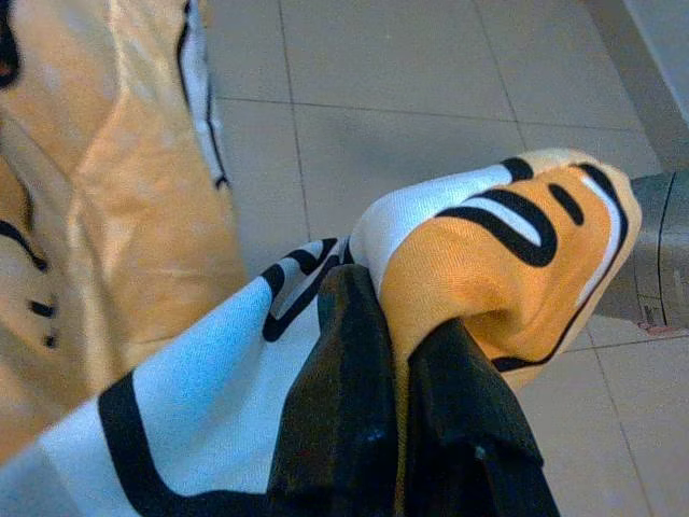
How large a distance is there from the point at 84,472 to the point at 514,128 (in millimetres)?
1052

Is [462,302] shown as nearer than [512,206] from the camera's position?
Yes

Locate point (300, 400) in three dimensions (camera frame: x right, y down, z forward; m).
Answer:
(-0.007, 0.020, 0.064)

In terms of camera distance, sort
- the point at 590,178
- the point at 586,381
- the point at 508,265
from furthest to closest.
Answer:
the point at 586,381 > the point at 590,178 > the point at 508,265

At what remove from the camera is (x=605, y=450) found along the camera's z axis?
31.29 inches

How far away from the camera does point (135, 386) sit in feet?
0.31

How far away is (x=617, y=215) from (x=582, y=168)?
0.053ft

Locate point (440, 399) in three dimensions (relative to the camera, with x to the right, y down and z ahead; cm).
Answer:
(1.3, 1.9, 6.1)

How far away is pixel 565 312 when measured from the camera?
0.12 metres

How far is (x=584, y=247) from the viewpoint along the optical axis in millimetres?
110

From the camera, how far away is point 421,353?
0.219 ft

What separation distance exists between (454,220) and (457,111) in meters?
0.95

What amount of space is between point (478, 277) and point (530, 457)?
0.03 metres

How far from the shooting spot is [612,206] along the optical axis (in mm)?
121

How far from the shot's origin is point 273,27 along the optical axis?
0.90 metres

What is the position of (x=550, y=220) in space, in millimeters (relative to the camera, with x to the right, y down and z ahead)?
(46, -9, 101)

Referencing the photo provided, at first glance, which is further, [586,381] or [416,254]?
[586,381]

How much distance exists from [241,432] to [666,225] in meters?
0.21

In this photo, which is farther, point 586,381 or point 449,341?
point 586,381

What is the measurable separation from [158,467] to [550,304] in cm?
9.8

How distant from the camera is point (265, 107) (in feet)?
2.75

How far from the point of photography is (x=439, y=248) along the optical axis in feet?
0.27

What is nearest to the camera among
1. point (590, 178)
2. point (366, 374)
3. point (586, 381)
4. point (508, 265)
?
point (366, 374)
